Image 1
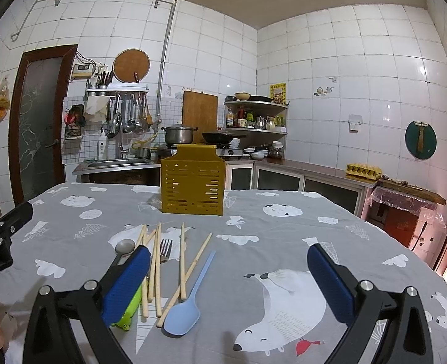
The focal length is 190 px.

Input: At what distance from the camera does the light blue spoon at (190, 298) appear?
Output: around 19.2 cm
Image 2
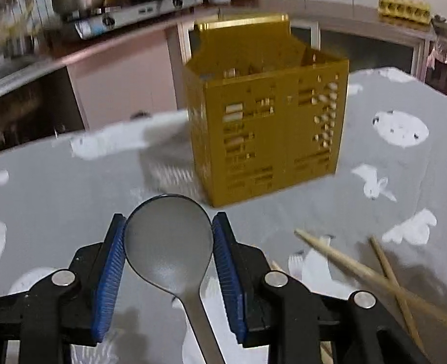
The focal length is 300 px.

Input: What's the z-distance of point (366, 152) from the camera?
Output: around 36.2 cm
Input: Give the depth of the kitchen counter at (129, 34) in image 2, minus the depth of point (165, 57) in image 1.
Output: -56.1 cm
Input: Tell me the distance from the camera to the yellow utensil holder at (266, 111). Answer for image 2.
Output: around 25.8 cm
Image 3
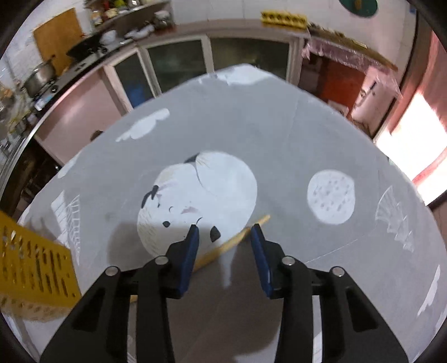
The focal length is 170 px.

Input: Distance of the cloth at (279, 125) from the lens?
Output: around 18.9 cm
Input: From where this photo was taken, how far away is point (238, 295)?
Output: around 10.8 cm
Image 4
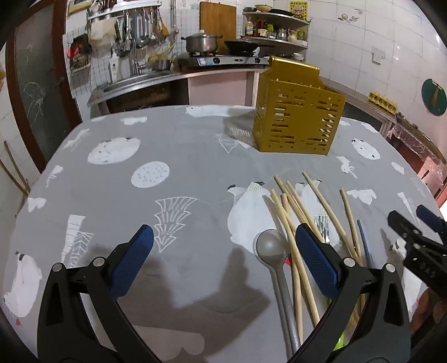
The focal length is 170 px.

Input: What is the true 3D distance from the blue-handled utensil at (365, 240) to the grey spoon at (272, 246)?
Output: around 14.5 cm
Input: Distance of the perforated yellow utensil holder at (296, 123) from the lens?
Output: around 26.5 cm
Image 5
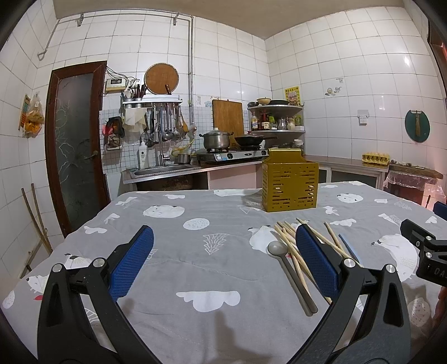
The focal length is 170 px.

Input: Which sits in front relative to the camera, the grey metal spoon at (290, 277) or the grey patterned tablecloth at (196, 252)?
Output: the grey metal spoon
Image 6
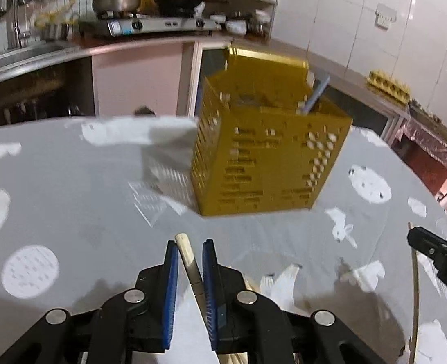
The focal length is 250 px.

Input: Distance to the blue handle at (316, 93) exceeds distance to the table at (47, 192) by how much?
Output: around 4.6 cm
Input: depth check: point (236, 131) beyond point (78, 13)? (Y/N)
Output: N
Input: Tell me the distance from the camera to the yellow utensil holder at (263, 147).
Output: around 23.5 cm
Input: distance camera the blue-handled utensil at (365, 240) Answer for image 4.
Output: around 16.6 cm
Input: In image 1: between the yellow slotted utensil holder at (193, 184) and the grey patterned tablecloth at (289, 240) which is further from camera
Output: the yellow slotted utensil holder
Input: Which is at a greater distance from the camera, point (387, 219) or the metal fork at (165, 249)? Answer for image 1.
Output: point (387, 219)
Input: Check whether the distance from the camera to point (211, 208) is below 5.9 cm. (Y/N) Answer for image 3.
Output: N
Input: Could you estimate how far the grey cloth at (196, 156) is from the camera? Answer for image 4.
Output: around 28.3 cm
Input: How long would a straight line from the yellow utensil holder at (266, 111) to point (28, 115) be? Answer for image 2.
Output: around 99.0 cm
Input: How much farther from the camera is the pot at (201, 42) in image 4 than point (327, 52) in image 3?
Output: 36.1 cm
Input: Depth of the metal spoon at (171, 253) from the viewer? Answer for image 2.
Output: around 12.0 cm
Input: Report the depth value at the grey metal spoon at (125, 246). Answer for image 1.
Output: around 27.3 cm
